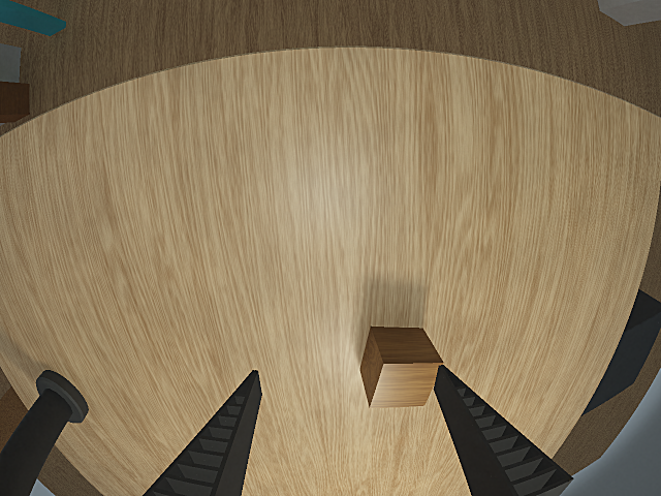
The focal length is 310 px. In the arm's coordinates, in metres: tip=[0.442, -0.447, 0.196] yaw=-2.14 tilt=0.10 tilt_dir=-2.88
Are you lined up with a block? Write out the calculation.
Block: at (399, 367)
Where the gripper would land: (329, 278)
Gap right in the image ≈ 0.051 m
Gap up in the image ≈ -0.057 m
Image right, in the arm's axes = (cos(yaw), sin(yaw)) = (cos(-2.14), sin(-2.14)) = (-0.539, -0.842)
Image up, in the arm's axes = (-sin(yaw), cos(yaw)) = (0.842, -0.539)
Move = gap right × image right + gap up × image up = 0.051 × (-0.539, -0.842) + (-0.057) × (0.842, -0.539) = (-0.075, -0.012) m
Target = tip + move = (0.442, -0.447) + (-0.075, -0.012) = (0.367, -0.459) m
Length of the move = √((-0.075)² + (-0.012)²) = 0.076 m
Lined up (within 0.02 m)? 0.076 ≥ 0.02, so no
